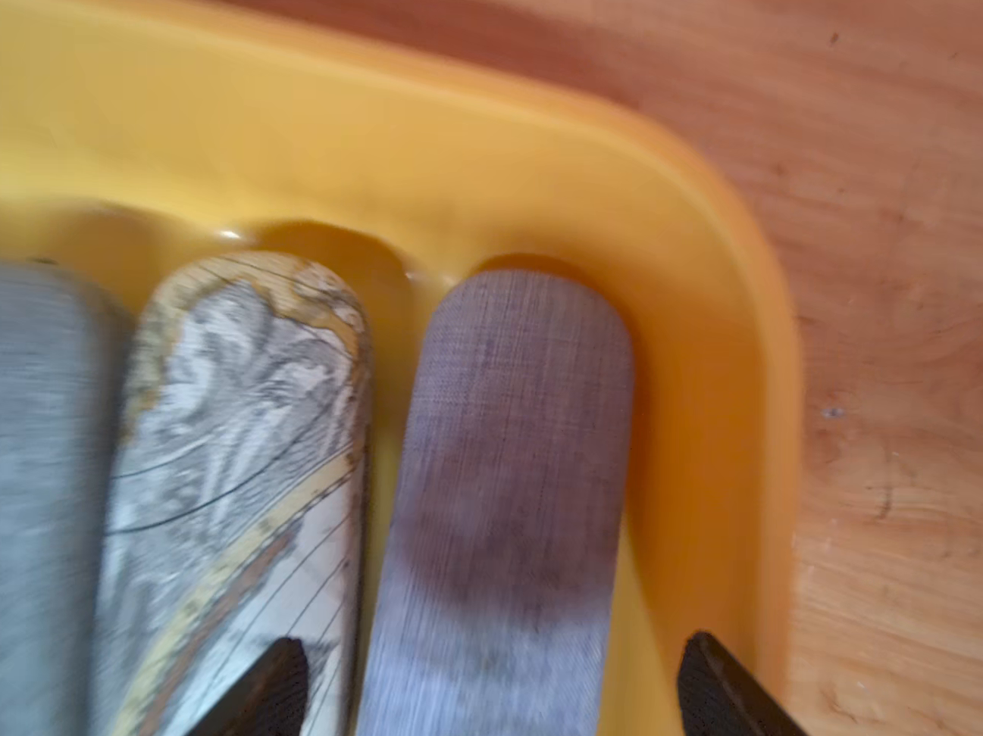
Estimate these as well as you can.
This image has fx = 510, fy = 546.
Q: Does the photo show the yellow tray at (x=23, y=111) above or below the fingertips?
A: Above.
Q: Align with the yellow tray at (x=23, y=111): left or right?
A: Left.
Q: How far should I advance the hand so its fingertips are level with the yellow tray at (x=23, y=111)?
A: ~8.2 cm.
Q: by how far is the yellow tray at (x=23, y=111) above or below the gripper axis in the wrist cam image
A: 8.6 cm up.
